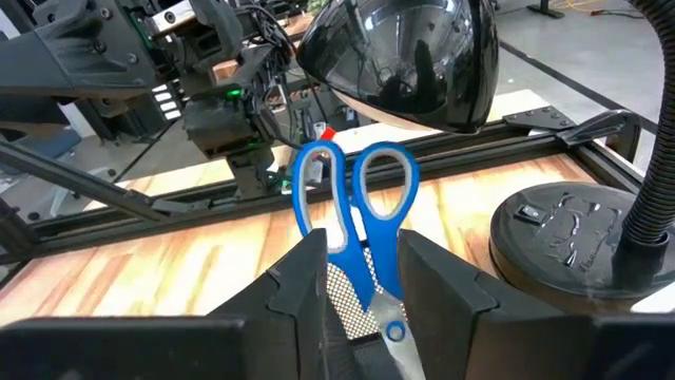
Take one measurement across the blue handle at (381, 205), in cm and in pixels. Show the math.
Actual size ≈ 7.0 cm
Edges: (373, 265), (391, 143)
Size in pixels = √((391 − 373)² + (265 − 143)²) = 123 px
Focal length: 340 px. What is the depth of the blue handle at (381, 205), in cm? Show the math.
Distance from the camera = focal length × actual size ÷ size in pixels = 340 × 7.0 ÷ 123 = 19.3 cm
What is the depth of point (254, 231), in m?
0.410
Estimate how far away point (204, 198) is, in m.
0.478
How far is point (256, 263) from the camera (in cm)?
36.4
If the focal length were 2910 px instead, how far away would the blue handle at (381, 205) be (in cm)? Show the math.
Distance from the camera = focal length × actual size ÷ size in pixels = 2910 × 7.0 ÷ 123 = 165.6 cm
